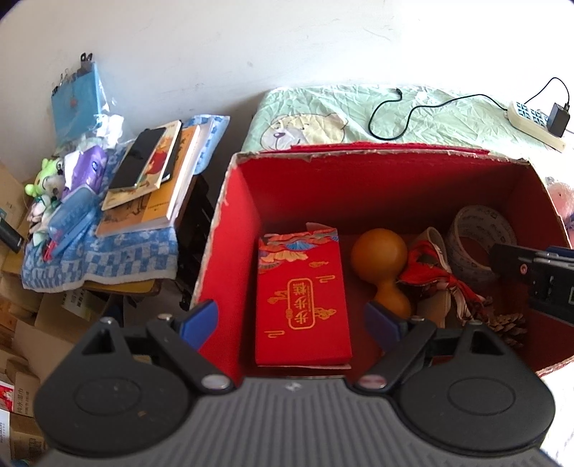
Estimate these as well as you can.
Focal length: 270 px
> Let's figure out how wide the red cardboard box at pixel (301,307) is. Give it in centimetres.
7.9 cm
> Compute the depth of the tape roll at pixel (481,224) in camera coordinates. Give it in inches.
10.3 in
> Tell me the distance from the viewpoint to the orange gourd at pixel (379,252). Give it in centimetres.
23.9 cm
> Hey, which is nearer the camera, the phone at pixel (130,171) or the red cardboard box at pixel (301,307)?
the red cardboard box
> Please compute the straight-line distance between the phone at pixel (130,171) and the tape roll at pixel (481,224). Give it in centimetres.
56.2 cm
